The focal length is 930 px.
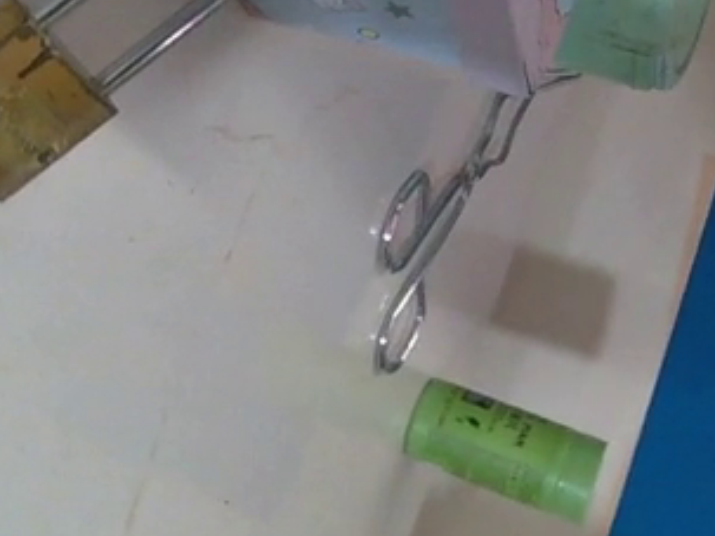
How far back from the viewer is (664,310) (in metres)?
0.755

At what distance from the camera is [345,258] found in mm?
360

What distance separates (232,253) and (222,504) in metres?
0.102

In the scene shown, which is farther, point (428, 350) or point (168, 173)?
point (428, 350)

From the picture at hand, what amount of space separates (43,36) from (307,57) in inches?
5.59

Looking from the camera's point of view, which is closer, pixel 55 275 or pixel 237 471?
pixel 55 275

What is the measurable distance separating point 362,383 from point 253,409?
0.400 ft

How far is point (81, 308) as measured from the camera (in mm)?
207

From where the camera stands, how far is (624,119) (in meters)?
0.804

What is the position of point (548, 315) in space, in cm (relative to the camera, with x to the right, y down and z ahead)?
(15.7, 3.8, 77.2)

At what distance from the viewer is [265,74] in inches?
9.81

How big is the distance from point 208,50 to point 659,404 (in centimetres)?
60.4

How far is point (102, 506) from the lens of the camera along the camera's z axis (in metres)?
0.245

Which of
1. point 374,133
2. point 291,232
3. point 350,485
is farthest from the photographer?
point 350,485

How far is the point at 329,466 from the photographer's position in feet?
1.409

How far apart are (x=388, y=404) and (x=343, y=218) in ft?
0.579

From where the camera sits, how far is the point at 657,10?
374 mm

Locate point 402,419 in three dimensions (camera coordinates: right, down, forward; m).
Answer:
(0.026, 0.085, 0.539)

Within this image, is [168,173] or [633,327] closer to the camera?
[168,173]

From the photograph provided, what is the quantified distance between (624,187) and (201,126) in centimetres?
62.0

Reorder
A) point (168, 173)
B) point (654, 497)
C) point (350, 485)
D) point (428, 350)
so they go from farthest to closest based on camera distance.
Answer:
point (654, 497)
point (428, 350)
point (350, 485)
point (168, 173)

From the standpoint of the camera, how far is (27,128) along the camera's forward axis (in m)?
0.145

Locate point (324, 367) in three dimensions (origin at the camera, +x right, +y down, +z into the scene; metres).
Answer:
(-0.013, 0.039, 0.378)
